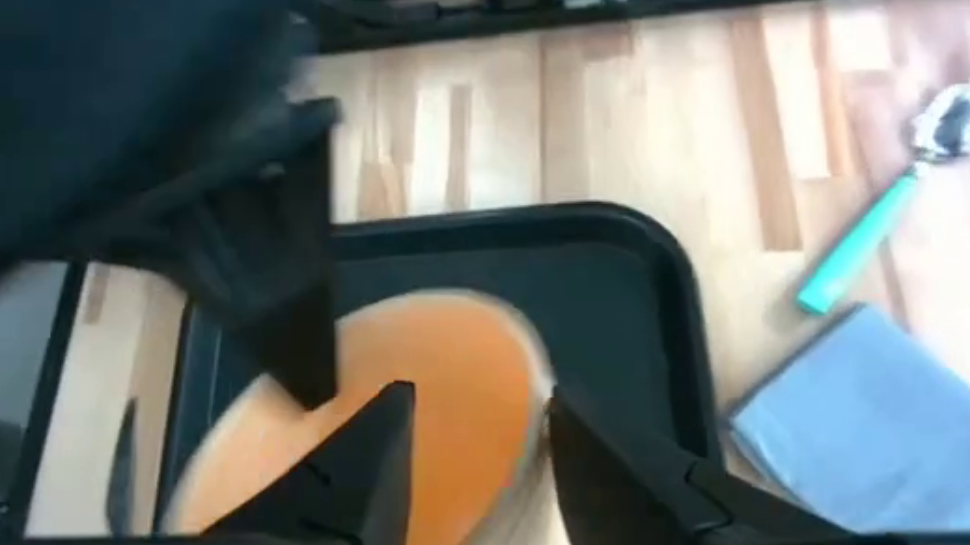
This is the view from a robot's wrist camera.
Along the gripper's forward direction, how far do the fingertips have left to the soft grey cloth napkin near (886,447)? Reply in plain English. For the fingertips to be even with the soft grey cloth napkin near (886,447), the arm must advance 19.5 centimetres.
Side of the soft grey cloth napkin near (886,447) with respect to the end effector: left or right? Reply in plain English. In the photo, the soft grey cloth napkin near (886,447) is found to the right of the gripper.
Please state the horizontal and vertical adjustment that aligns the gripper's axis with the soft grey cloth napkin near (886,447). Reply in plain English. The alignment correction needed for the soft grey cloth napkin near (886,447) in gripper coordinates is 24.3 centimetres to the right and 13.4 centimetres down.
